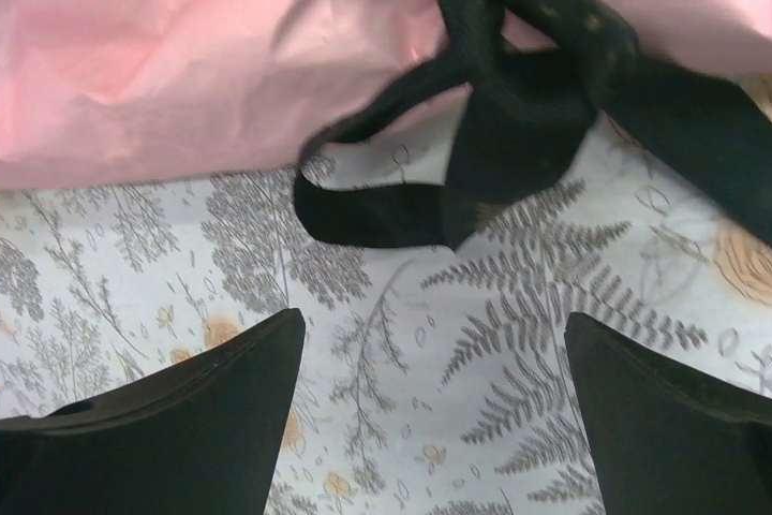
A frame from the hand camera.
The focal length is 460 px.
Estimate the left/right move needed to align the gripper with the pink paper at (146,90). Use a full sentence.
Taken left-right from the claw, the pink paper at (146,90) is located 3.1 inches to the left.
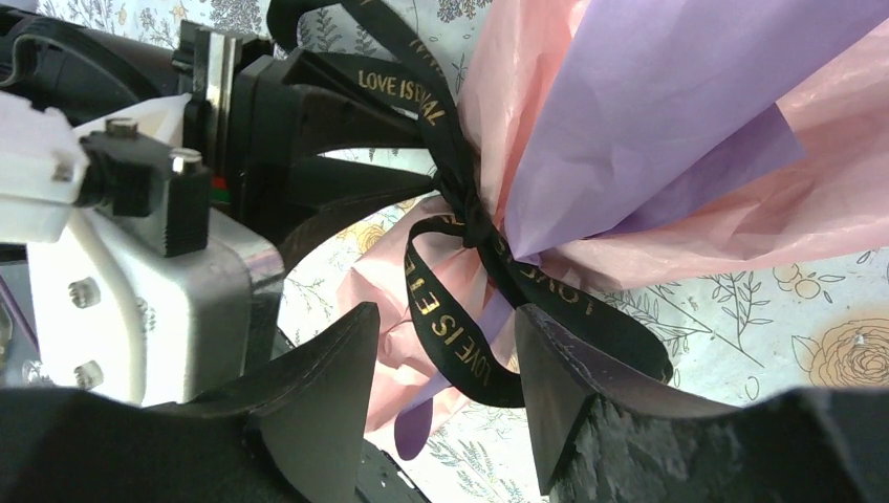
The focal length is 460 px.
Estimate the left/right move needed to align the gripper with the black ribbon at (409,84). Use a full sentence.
Taken left-right from the claw, the black ribbon at (409,84) is located 0.7 inches to the left.
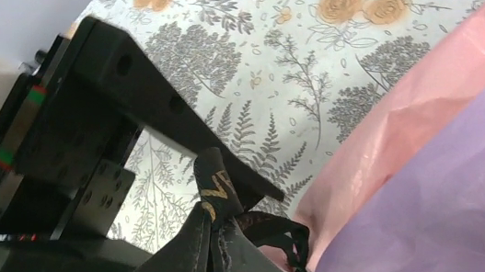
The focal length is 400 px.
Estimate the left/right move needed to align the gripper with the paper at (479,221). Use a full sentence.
Taken left-right from the claw, the paper at (479,221) is located 3.7 inches to the right.
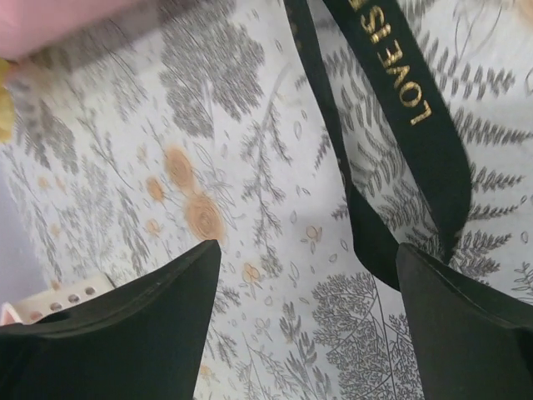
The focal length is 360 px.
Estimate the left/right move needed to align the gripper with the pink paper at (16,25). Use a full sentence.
Taken left-right from the claw, the pink paper at (16,25) is located 6.9 inches to the left.
